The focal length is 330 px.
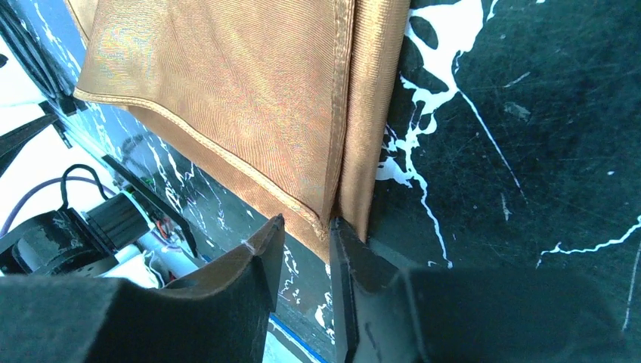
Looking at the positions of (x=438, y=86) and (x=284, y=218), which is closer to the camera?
(x=438, y=86)

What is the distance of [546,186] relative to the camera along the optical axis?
0.09 m

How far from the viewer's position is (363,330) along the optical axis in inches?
2.36

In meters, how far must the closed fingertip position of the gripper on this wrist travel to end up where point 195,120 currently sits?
0.09

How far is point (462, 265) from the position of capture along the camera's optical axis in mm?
121

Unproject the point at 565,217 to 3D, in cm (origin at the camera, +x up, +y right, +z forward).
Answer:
(-0.9, 6.5, 8.6)

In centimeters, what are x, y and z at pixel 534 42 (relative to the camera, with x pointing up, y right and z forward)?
(3.1, 4.6, 7.0)

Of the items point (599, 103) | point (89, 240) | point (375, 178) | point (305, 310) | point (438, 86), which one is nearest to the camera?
point (599, 103)

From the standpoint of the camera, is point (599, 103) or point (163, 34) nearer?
point (599, 103)

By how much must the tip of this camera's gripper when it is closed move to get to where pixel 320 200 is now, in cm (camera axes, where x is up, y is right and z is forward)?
(1.1, 0.7, -0.7)

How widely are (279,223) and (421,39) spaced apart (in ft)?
0.30

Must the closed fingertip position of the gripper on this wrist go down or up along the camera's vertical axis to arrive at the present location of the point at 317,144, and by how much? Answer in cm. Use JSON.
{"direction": "up", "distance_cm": 3.3}

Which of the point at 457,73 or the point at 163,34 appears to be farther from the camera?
the point at 163,34

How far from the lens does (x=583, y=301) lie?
0.104 ft

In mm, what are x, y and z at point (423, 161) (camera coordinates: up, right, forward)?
(8, 33, 106)

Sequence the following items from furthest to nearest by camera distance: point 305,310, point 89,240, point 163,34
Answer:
1. point 89,240
2. point 305,310
3. point 163,34

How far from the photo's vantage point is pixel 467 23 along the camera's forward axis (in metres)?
0.08

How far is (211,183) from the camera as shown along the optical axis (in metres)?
0.24

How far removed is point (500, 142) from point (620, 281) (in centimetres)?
4.9

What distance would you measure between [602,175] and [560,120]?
16 mm

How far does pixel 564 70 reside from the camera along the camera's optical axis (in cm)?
6.9

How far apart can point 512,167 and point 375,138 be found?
4.1 cm

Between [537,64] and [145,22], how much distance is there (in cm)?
17.2

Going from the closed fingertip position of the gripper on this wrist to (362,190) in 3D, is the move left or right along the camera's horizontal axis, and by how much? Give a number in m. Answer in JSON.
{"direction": "right", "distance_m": 0.024}

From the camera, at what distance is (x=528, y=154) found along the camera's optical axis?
0.08 m

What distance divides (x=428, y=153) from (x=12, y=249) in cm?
43.1

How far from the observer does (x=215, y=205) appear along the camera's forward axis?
0.26m
